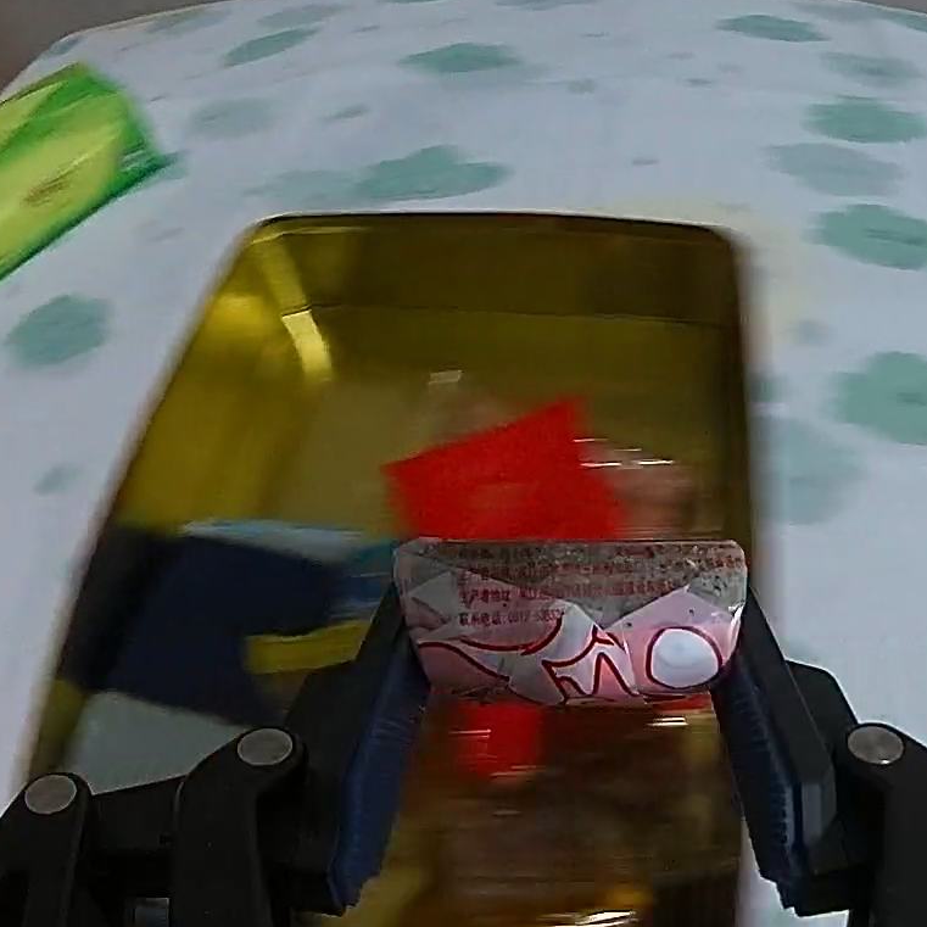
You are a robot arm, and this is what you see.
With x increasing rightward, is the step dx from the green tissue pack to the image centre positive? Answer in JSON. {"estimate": "yes"}
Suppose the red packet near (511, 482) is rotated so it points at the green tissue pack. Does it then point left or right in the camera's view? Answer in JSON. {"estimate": "left"}
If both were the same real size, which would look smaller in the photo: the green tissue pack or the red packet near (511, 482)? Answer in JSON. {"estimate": "the green tissue pack"}
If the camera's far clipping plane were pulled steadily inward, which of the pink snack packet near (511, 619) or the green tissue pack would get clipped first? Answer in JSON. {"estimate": "the green tissue pack"}
